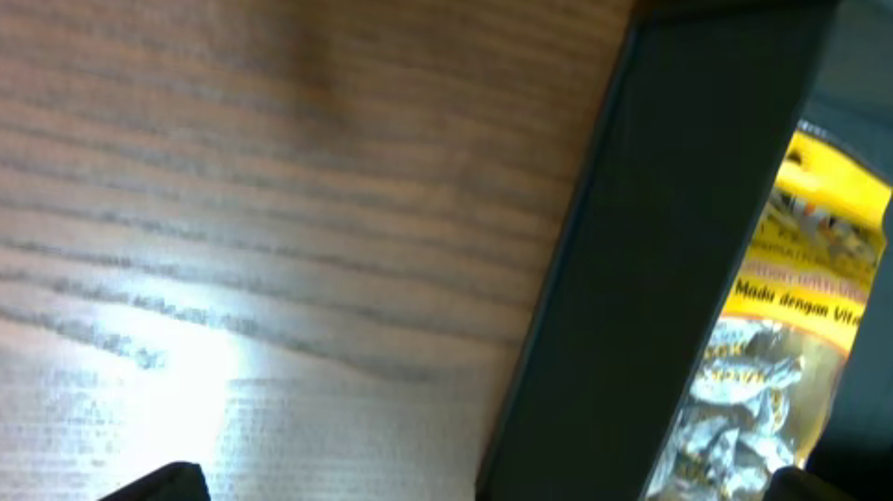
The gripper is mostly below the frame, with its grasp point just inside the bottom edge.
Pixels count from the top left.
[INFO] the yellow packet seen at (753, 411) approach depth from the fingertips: 3.5 in.
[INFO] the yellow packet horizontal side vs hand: Right.
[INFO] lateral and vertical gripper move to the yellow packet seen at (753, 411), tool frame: Right 3.6 in, down 2.1 in.
